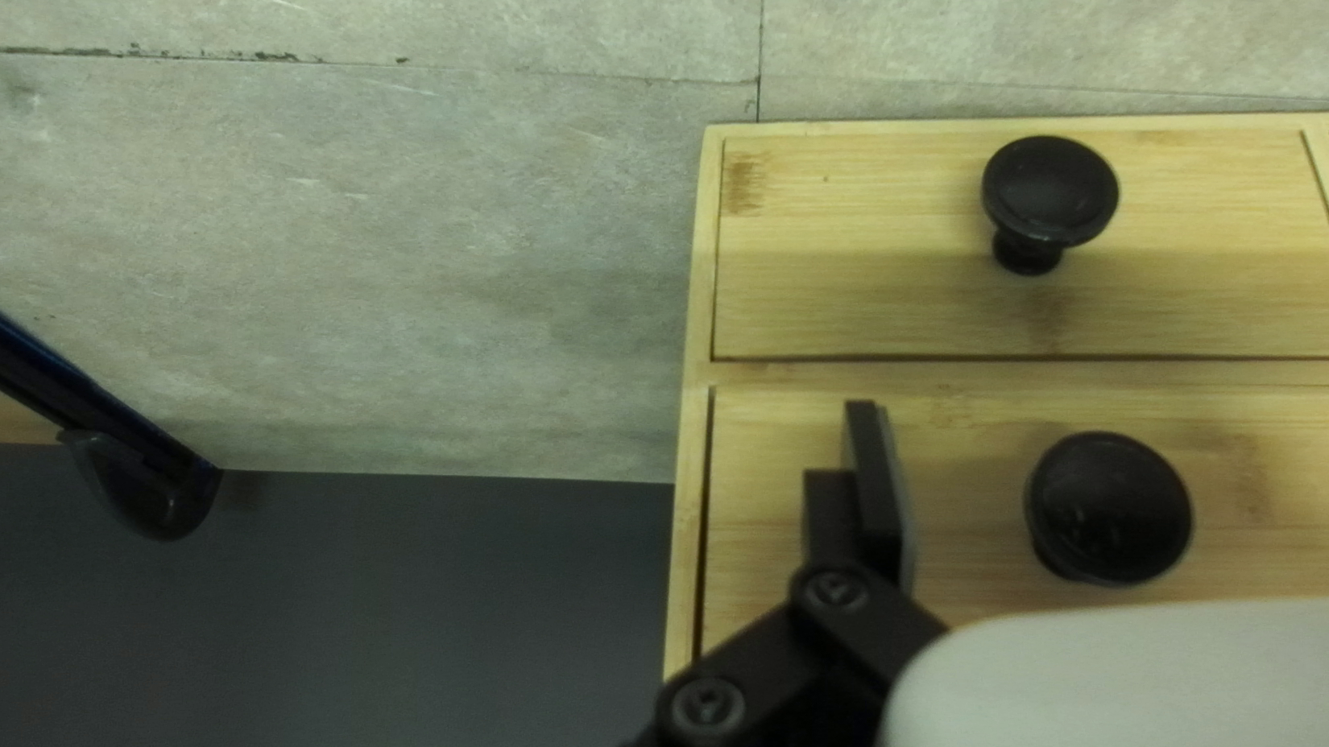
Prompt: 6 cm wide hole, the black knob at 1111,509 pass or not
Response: yes

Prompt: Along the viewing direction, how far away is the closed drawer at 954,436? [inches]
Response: 7.8 in or so.

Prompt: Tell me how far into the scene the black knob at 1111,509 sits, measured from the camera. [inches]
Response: That's 6.5 in.

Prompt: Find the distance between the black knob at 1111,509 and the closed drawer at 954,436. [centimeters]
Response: Best guess: 4.1 cm.

